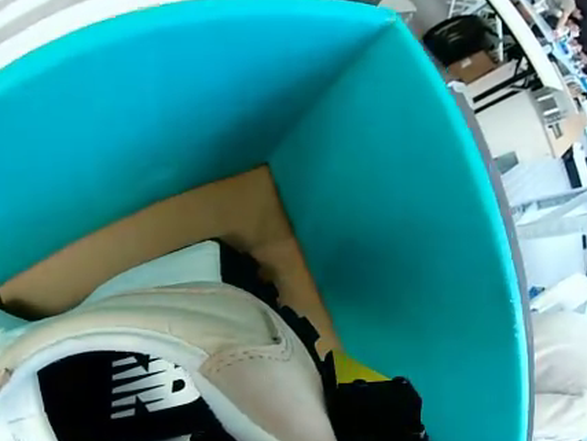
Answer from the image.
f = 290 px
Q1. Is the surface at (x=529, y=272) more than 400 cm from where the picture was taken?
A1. nope

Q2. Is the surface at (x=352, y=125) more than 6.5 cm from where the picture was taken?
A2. yep

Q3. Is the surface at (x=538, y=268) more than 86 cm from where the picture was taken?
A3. yep

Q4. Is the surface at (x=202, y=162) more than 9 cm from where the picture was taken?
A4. yep

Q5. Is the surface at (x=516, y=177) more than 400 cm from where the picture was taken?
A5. nope

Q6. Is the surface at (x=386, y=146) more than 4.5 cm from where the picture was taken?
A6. yep

